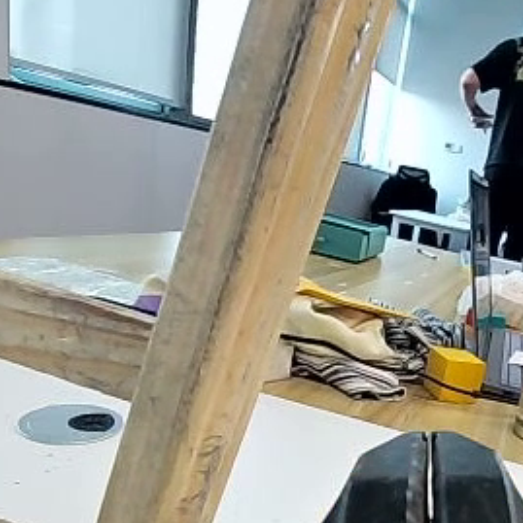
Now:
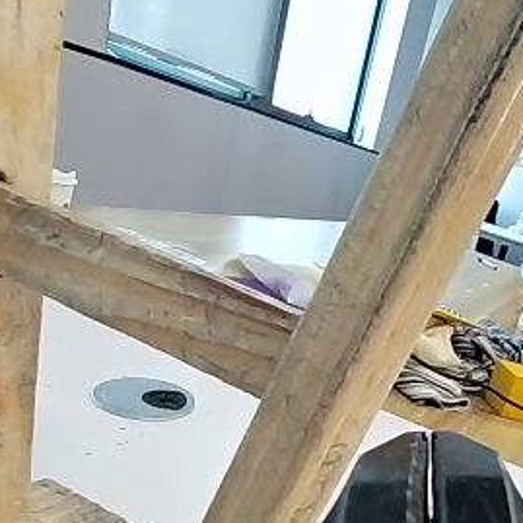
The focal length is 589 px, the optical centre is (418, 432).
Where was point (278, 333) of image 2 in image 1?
[142, 343]
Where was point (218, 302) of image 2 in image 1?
[87, 321]
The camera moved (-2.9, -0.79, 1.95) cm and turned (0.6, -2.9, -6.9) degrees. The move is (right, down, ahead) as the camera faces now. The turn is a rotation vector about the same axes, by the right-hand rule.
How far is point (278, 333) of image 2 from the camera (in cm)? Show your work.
Same point in image 1: (142, 343)
Lens distortion: small
Corrected for the turn = (142, 343) rotated by (-0.6, 2.9, 6.9) degrees = (190, 321)
Disparity in x = 190 - 278 = -88 px
Pixels from centre = 190 - 418 = -228 px
Depth = (focal length × move right - pixels from centre × move ahead) / disparity = (589 × (-2.9) - (-228) × 1.95) / (-88) = (-1708.1 - (-444.6)) / (-88) = -1263.5 / (-88) = 14.4 cm
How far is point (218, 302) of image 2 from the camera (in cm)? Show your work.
Same point in image 1: (87, 321)
Lens distortion: small
Corrected for the turn = (87, 321) rotated by (-0.6, 2.9, 6.9) degrees = (141, 294)
Disparity in x = 141 - 218 = -77 px
Pixels from centre = 141 - 418 = -277 px
Depth = (focal length × move right - pixels from centre × move ahead) / disparity = (589 × (-2.9) - (-277) × 1.95) / (-77) = (-1708.1 - (-540.15)) / (-77) = -1167.95 / (-77) = 15.2 cm
